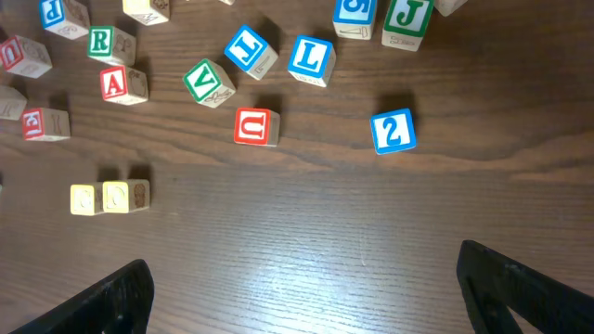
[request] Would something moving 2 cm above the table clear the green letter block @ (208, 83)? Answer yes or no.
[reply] no
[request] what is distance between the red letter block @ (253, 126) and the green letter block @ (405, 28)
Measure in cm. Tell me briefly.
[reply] roughly 13.8 cm
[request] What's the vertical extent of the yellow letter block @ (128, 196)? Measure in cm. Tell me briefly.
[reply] Its top is 3.0 cm up.
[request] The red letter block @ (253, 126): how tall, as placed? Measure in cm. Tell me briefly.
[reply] I'd say 3.1 cm.
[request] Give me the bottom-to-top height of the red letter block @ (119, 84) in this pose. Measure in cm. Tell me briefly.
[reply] It stands 3.1 cm high.
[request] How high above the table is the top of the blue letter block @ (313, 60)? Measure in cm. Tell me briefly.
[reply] It reaches 3.1 cm.
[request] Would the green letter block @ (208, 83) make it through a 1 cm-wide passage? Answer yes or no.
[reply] no
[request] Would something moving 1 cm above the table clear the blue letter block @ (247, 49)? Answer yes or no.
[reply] no
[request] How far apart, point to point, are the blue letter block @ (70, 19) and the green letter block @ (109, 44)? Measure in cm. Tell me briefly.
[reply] 6.4 cm or so.
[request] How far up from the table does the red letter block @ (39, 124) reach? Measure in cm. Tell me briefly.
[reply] It stands 3.1 cm high.
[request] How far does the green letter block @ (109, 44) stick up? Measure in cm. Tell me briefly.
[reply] Its top is 3.1 cm up.
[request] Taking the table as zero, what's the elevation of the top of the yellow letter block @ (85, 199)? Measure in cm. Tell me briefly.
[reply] Its top is 3.0 cm up.
